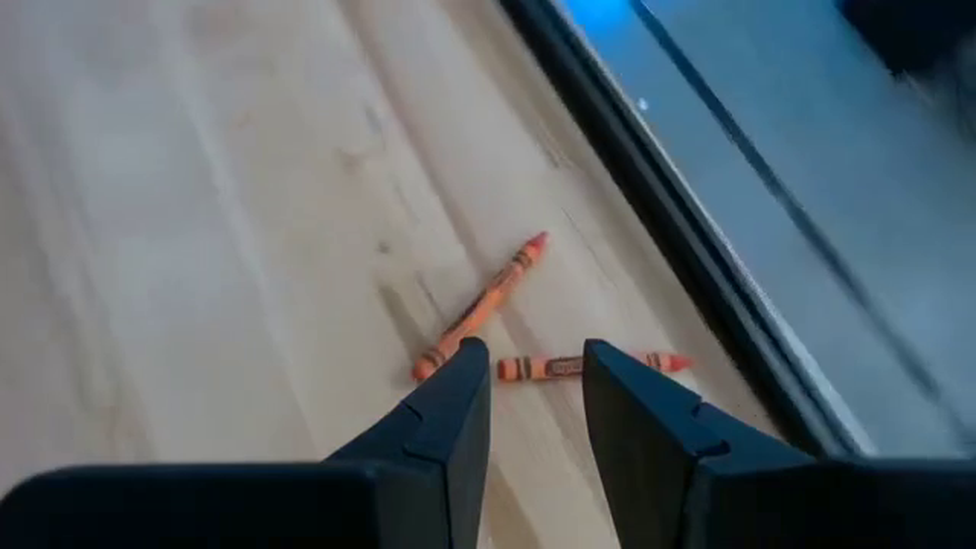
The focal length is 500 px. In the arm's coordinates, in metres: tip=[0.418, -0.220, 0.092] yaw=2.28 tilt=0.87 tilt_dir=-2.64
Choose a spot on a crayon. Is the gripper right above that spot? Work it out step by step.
Crayon: pixel (499, 288)
Spot straight below the gripper: (464, 435)
Gap right in the picture ≈ 0.012 m
Gap up in the picture ≈ 0.061 m
Picture right, in the arm's axes = (cos(yaw), sin(yaw)) = (cos(2.28), sin(2.28)) = (-0.651, 0.759)
Picture up, in the arm's axes = (-sin(yaw), cos(yaw)) = (-0.759, -0.651)
Move = gap right × picture right + gap up × picture up = 0.012 × (-0.651, 0.759) + 0.061 × (-0.759, -0.651) = (-0.054, -0.031) m
Target = tip + move = (0.418, -0.220) + (-0.054, -0.031) = (0.364, -0.251) m
Length of the move = √((-0.054)² + (-0.031)²) = 0.062 m
Lined up (within 0.02 m)? 0.062 ≥ 0.02, so no
